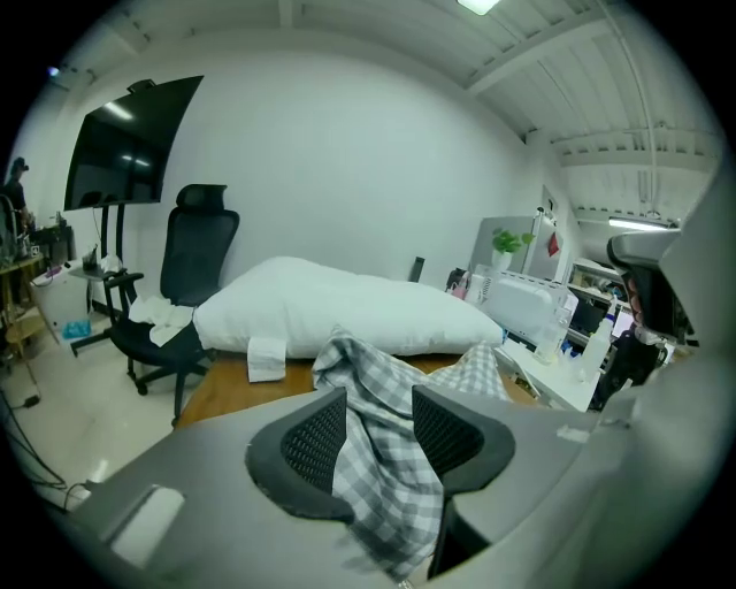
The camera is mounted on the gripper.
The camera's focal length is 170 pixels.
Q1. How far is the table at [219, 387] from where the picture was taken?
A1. 16.3 cm

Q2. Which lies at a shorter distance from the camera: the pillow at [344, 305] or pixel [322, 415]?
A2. pixel [322, 415]

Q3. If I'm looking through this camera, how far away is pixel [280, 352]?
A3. 20.3 cm

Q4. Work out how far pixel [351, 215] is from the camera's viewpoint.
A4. 103.6 cm

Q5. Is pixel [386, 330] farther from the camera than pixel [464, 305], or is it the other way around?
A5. pixel [464, 305]

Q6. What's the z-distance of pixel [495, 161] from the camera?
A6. 112.5 cm

